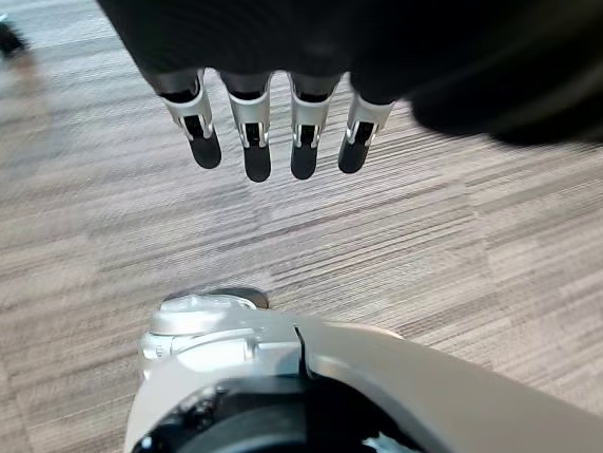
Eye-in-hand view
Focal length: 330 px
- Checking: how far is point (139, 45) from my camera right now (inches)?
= 3.1
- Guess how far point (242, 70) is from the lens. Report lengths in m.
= 0.085
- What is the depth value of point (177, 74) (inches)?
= 3.7
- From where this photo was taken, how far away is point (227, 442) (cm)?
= 13.1
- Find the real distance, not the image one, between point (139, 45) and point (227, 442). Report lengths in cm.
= 14.0
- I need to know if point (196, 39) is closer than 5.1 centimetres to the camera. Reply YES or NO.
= NO
